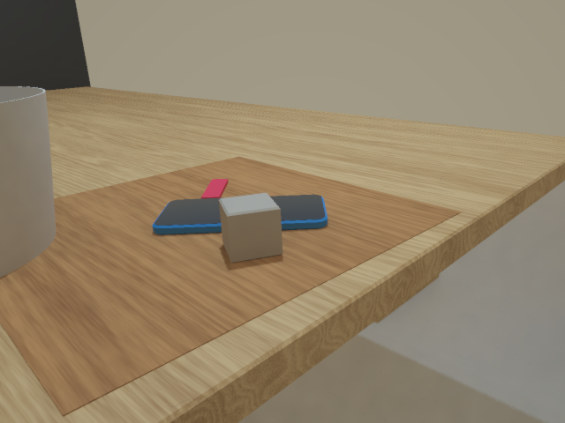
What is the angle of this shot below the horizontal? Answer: 20 deg
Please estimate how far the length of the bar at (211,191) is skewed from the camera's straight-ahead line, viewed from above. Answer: 3 deg
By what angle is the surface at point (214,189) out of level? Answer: 0 deg
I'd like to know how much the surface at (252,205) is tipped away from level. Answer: 1 deg
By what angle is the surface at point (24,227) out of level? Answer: 82 deg
